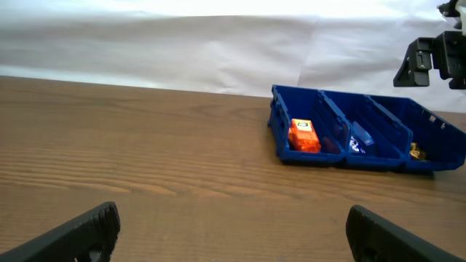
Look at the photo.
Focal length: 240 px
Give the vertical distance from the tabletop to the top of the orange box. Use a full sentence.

Measured up from the tabletop, the highest point of the orange box is at 0.054 m.

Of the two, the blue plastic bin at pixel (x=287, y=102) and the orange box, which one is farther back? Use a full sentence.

Looking at the blue plastic bin at pixel (x=287, y=102) and the orange box, the one further back is the blue plastic bin.

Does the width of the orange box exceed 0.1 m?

no

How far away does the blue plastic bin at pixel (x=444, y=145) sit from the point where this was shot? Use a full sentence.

In this image, the depth of the blue plastic bin at pixel (x=444, y=145) is roughly 0.400 m.

